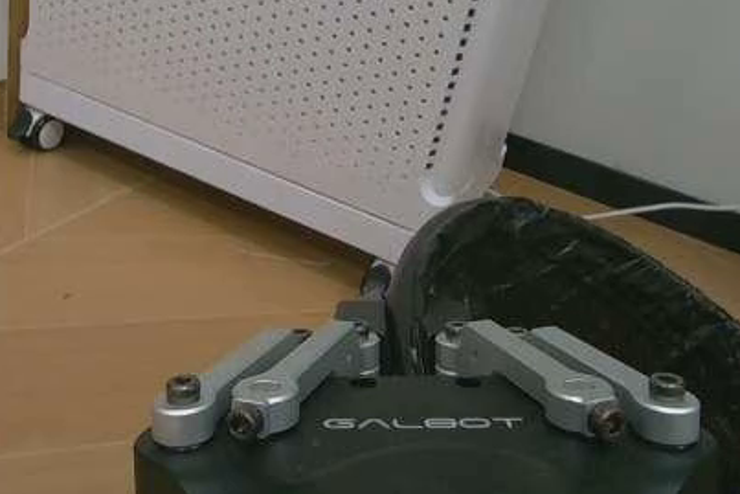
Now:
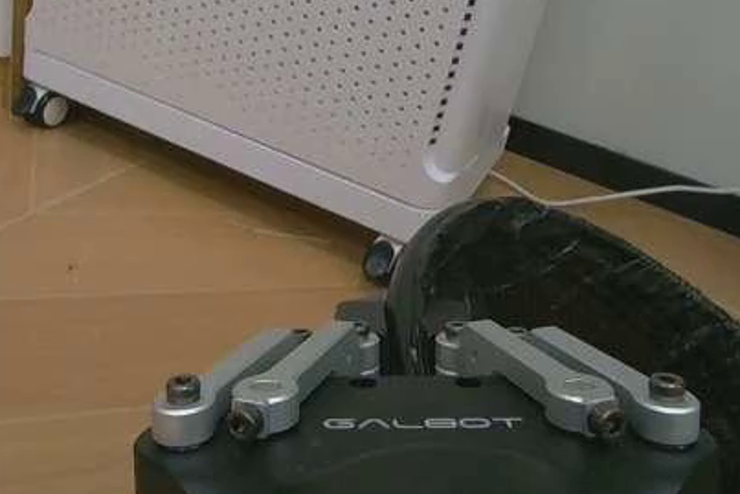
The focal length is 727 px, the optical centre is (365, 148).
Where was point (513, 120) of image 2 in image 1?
[510, 138]
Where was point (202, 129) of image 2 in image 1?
[199, 153]
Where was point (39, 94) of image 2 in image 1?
[35, 117]
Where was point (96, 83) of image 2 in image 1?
[92, 107]
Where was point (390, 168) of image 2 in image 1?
[386, 192]
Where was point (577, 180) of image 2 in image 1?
[575, 197]
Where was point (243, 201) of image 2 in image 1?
[240, 224]
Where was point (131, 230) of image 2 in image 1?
[127, 256]
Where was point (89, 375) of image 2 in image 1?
[84, 407]
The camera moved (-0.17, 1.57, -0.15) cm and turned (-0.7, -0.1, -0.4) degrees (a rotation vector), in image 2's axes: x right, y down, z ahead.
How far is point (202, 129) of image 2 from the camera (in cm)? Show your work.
Same point in image 1: (199, 153)
Lens distortion: small
Corrected for the turn = (199, 153) rotated by (0.7, 0.1, 0.4) degrees = (200, 143)
Shift in y = 143 - 129 = 14 px
Pixels from centre = 143 - 148 = -5 px
Depth = (focal length * move down - pixels from centre * move ahead) / shift = (727 * 1.57 - (-5) * (-0.15)) / 14 = (1141.39 - 0.75) / 14 = 1140.64 / 14 = 81.5 cm
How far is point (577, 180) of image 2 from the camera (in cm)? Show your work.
Same point in image 1: (575, 197)
Lens distortion: small
Corrected for the turn = (575, 197) rotated by (0.7, 0.1, 0.4) degrees = (576, 190)
Shift in y = 190 - 180 = 10 px
Pixels from centre = 190 - 148 = 42 px
Depth = (focal length * move down - pixels from centre * move ahead) / shift = (727 * 1.57 - 42 * (-0.15)) / 10 = (1141.39 - (-6.3)) / 10 = 1147.69 / 10 = 114.8 cm
